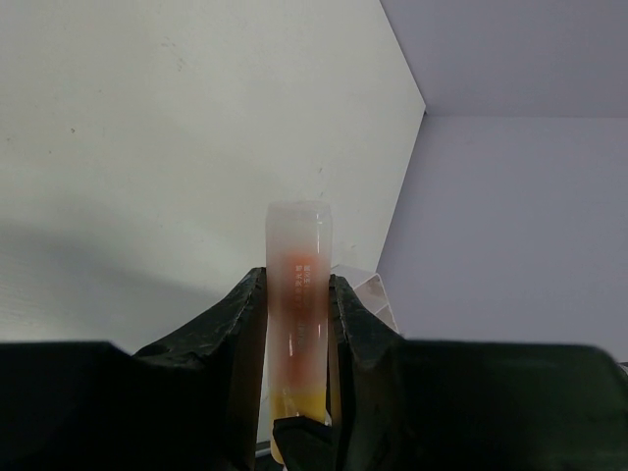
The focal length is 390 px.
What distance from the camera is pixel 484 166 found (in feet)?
2.560

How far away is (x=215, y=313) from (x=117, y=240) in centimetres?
26.9

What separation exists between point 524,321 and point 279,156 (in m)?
0.517

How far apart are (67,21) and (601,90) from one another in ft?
2.487

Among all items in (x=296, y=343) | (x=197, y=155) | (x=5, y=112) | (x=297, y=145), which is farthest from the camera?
(x=297, y=145)

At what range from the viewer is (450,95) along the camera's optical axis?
30.49 inches

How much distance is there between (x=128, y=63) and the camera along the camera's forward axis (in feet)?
1.009

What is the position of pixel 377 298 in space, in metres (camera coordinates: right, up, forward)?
(0.102, -0.096, 0.623)

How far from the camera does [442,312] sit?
74.1 cm

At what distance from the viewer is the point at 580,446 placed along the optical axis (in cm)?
2.9

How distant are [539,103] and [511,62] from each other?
0.126 m

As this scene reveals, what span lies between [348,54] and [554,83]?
0.377 metres

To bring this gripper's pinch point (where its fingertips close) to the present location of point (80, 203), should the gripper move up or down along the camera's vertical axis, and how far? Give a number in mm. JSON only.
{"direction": "up", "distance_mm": 44}

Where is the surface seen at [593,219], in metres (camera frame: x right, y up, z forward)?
(0.484, 0.034, 0.661)

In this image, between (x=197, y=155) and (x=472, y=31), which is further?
(x=472, y=31)

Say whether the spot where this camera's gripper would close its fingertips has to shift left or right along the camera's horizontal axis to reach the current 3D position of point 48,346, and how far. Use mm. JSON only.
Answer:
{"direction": "left", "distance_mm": 18}

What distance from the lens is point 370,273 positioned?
60.9 centimetres

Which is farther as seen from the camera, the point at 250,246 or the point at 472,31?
the point at 472,31

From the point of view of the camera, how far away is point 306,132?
0.513 m

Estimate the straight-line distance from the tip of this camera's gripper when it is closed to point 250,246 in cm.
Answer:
32.5

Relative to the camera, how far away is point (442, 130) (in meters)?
0.847

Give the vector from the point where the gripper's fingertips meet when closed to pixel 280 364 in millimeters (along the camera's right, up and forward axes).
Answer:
(-7, -33, 3)

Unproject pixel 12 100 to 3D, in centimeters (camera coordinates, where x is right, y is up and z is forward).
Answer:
(-19.9, 9.1, 25.2)

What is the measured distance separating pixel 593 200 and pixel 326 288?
717 mm

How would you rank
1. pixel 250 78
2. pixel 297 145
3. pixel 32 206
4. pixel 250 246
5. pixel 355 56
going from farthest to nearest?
pixel 355 56 → pixel 297 145 → pixel 250 246 → pixel 250 78 → pixel 32 206

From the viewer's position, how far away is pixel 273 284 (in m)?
0.149

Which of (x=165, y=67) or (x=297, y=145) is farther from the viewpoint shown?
(x=297, y=145)
